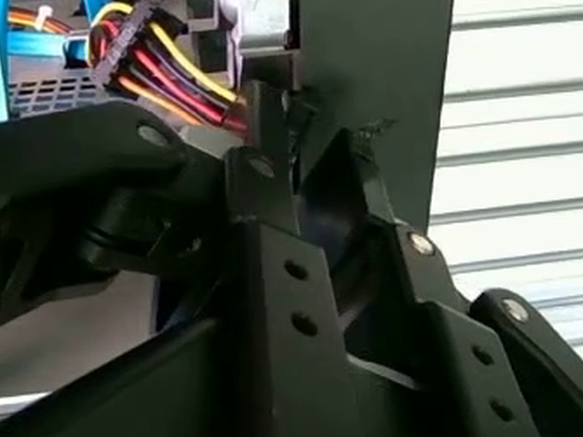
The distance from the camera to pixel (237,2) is 151mm.
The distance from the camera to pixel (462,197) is 411mm.
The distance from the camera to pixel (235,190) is 112mm.
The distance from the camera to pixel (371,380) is 92mm.
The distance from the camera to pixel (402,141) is 174mm.
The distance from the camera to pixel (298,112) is 162mm.
